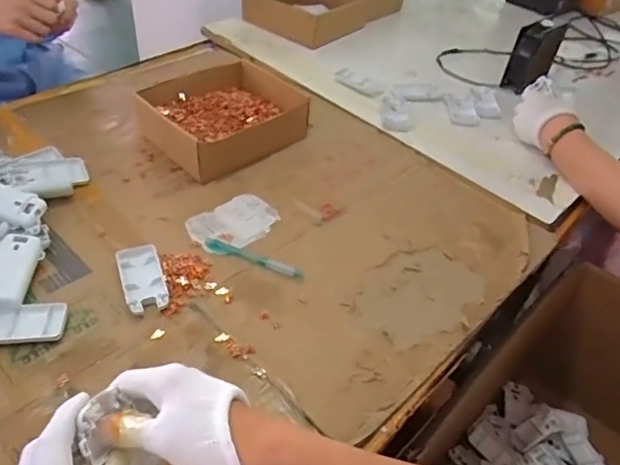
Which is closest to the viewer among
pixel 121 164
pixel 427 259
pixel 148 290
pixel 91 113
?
pixel 148 290

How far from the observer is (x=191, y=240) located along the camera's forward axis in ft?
2.105

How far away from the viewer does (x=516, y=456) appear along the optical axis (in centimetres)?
85.4

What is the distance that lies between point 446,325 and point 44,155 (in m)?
0.564

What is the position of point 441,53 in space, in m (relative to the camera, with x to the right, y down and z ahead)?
(0.266, -0.365, 1.070)

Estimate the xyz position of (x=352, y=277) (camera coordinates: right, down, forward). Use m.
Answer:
(0.051, 0.054, 0.629)

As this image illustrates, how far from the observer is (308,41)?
1.065m

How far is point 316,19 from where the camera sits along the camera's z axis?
103.6 centimetres

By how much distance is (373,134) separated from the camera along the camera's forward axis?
836 millimetres

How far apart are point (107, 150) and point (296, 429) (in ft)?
1.811

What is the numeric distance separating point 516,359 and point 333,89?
58.6 cm

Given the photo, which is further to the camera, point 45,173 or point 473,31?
point 473,31

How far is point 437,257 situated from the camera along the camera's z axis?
0.668m

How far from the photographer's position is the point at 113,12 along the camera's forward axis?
2.462 metres

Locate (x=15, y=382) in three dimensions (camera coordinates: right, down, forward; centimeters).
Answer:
(-27.8, 14.2, 48.4)

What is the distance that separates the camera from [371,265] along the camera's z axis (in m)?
0.647

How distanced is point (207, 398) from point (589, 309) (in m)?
0.715

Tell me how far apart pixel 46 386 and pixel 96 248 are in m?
0.180

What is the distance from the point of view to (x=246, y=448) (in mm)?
352

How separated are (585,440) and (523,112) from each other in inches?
21.66

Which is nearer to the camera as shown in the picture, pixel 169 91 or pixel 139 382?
pixel 139 382

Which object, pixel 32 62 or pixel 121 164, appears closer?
pixel 121 164

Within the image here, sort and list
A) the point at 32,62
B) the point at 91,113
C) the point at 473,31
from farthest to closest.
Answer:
1. the point at 473,31
2. the point at 32,62
3. the point at 91,113
